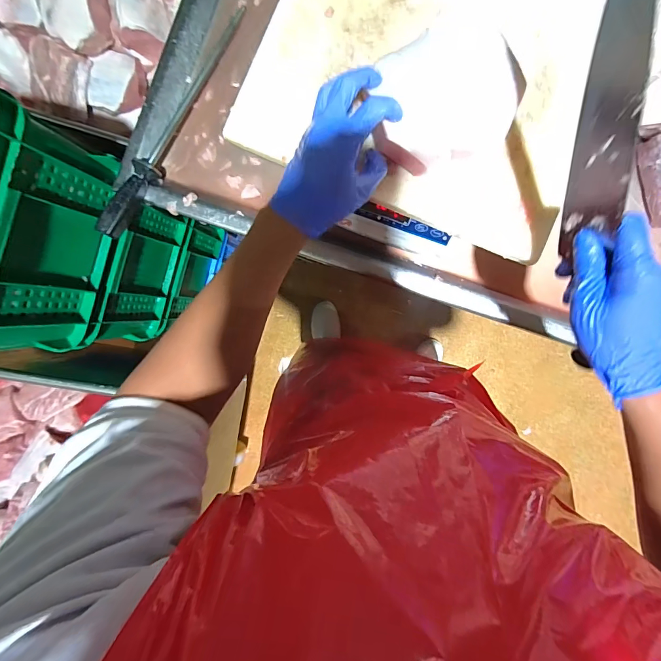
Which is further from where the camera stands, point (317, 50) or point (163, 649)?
point (317, 50)

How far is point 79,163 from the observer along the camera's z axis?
60.1 centimetres

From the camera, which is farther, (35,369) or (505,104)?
(35,369)

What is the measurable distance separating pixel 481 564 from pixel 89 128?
1.013 metres

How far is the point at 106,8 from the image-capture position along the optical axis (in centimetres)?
74.7

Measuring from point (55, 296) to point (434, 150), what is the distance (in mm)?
631

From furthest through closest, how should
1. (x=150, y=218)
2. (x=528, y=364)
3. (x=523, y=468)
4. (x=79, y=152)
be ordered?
(x=528, y=364)
(x=150, y=218)
(x=79, y=152)
(x=523, y=468)

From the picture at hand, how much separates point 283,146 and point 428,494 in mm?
374

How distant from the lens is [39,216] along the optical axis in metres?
0.566

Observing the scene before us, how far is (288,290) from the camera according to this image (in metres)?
1.432

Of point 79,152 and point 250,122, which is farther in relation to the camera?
point 79,152

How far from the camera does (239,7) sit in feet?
1.930

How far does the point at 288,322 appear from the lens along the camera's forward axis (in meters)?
1.461

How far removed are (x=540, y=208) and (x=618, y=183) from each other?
12.8cm

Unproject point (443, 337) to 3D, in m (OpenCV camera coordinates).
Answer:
(0.428, 0.017, 1.415)

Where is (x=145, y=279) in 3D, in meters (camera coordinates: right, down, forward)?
(-0.414, -0.123, 0.893)

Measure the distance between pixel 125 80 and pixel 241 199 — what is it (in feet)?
1.622

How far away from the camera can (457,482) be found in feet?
0.710

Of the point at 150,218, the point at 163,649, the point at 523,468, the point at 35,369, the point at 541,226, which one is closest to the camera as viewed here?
the point at 163,649

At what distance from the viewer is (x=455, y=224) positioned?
1.353 feet

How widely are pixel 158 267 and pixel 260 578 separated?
881 millimetres

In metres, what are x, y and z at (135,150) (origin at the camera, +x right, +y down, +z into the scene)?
(-0.300, -0.282, 0.591)

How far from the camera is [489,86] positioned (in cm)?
34.7
